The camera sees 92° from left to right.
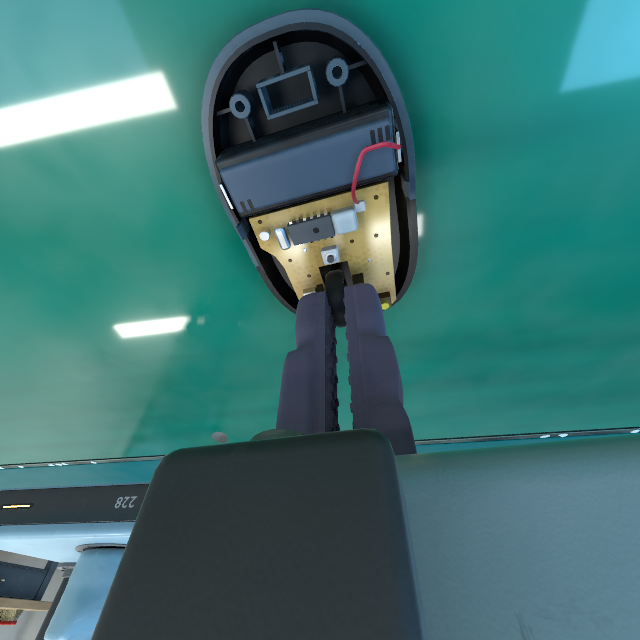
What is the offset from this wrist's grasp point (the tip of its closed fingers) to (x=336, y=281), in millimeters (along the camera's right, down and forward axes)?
(1, -9, -5)

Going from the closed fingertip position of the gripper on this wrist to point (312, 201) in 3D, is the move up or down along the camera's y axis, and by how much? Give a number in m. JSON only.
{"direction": "up", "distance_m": 0.035}

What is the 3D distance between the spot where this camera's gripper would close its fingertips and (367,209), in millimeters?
37

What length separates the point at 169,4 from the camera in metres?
0.079

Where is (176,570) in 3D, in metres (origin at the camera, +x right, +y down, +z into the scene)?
(-0.014, 0.025, 0.031)

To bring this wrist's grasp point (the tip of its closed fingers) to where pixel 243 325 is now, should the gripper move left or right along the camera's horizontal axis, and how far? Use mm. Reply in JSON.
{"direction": "left", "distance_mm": 45}

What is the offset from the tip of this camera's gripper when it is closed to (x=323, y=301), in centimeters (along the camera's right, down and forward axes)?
(-0.4, -0.1, -1.0)

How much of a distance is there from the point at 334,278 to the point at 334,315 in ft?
0.045

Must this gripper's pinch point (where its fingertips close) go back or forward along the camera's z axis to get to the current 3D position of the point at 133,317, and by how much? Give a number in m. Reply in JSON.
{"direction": "forward", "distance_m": 0.040}

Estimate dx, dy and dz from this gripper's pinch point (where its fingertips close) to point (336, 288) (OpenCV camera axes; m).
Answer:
(0.001, -0.006, -0.006)

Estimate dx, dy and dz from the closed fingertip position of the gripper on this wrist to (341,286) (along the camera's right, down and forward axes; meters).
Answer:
(0.003, -0.007, -0.006)

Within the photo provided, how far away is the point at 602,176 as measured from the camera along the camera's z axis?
10.7cm

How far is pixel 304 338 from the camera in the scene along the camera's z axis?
100 mm

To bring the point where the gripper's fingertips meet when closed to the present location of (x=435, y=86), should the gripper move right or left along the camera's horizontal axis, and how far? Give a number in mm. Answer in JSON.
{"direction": "right", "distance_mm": 29}

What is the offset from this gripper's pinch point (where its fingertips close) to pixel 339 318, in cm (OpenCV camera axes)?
(0.3, 0.5, -0.3)

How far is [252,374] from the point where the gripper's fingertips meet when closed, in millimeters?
96

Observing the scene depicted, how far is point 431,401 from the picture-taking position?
0.211 metres

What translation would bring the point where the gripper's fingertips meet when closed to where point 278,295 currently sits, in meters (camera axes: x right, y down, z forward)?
(-0.023, -0.005, 0.015)
